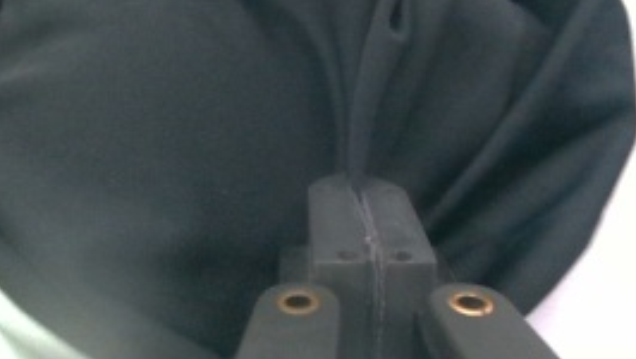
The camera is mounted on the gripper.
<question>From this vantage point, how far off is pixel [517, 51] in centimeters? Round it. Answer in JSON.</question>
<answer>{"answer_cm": 14}</answer>
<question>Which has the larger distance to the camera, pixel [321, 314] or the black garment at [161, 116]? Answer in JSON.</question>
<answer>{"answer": "black garment at [161, 116]"}</answer>
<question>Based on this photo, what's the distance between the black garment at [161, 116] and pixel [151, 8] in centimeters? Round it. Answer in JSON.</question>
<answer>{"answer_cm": 4}</answer>
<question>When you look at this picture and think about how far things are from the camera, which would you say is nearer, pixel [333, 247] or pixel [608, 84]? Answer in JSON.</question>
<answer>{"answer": "pixel [333, 247]"}</answer>
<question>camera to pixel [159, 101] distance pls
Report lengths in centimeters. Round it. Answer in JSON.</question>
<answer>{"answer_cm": 15}</answer>
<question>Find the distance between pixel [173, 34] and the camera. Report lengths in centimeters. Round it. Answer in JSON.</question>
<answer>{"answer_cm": 16}</answer>
